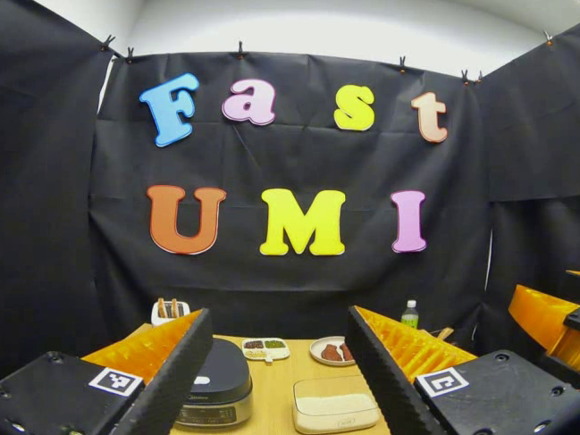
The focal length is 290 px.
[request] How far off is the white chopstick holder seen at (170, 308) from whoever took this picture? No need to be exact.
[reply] Approx. 78 cm
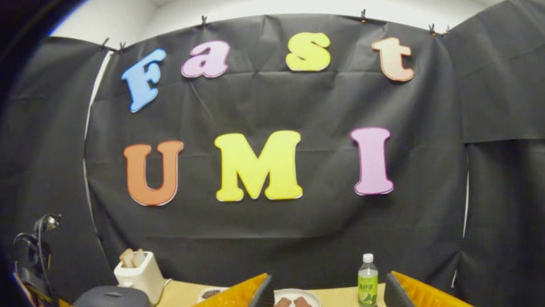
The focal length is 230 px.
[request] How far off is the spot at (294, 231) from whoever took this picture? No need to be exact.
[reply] Approx. 86 cm
